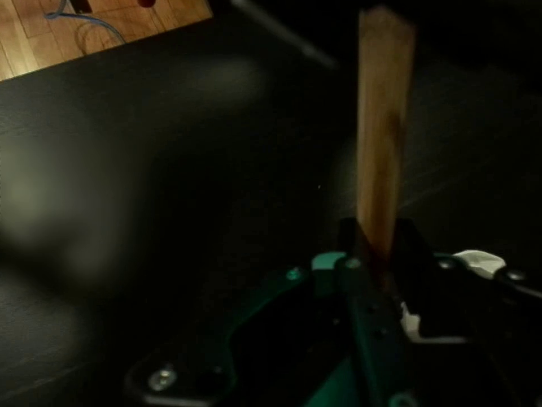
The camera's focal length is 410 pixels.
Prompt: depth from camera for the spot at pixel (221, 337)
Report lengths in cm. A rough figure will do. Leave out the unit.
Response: 10

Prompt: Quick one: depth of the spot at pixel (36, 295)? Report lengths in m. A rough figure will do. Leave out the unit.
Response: 0.28

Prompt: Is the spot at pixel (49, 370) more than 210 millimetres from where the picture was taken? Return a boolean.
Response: true

